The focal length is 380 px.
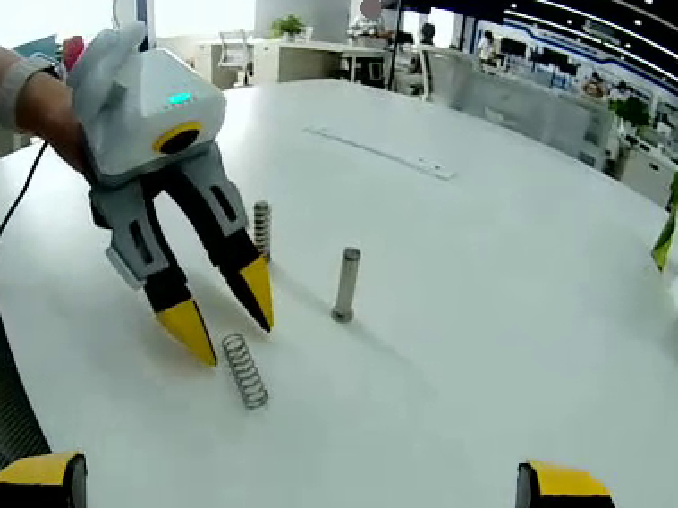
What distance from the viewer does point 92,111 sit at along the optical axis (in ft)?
0.48

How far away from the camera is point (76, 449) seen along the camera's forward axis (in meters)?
0.16

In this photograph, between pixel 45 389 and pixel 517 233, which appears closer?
pixel 45 389

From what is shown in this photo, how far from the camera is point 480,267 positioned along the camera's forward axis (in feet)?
1.20

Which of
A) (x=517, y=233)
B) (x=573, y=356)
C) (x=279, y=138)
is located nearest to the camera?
(x=573, y=356)

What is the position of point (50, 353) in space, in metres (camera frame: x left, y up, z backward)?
(0.206, -0.069, -0.209)

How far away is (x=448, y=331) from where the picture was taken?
28.3 centimetres

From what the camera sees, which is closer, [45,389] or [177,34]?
[45,389]

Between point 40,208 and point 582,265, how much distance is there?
2.258 ft

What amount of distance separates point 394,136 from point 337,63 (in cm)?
353.8

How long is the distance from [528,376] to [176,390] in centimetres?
25.0

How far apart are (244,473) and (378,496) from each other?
73 mm

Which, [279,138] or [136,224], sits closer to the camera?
[136,224]

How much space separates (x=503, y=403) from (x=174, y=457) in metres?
0.21

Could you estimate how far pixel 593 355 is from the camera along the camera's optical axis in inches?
10.94

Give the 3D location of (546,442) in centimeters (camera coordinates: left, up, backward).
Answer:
(-14.4, -12.1, -20.4)

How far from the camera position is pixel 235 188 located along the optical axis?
0.24 meters

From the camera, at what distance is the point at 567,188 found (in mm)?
644

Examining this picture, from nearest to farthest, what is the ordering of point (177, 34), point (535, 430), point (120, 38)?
point (120, 38)
point (535, 430)
point (177, 34)

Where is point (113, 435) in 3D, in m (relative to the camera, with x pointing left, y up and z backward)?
(0.128, -0.104, -0.173)

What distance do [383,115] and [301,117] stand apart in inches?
8.33

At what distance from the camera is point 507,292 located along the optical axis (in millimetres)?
336

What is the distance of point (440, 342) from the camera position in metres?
0.27
